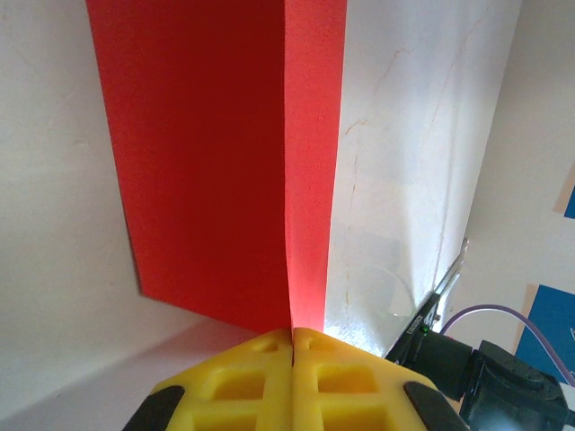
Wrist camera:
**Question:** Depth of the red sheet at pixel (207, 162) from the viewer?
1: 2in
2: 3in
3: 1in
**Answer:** 2

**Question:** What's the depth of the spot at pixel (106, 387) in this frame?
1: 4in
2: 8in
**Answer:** 1

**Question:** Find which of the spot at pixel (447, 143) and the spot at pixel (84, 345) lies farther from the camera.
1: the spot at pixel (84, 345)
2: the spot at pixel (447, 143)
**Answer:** 2

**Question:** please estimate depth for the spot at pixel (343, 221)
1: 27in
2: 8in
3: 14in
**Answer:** 2

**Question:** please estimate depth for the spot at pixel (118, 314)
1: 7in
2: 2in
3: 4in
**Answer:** 3

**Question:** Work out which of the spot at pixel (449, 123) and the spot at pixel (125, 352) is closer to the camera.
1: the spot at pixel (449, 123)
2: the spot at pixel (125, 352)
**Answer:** 2

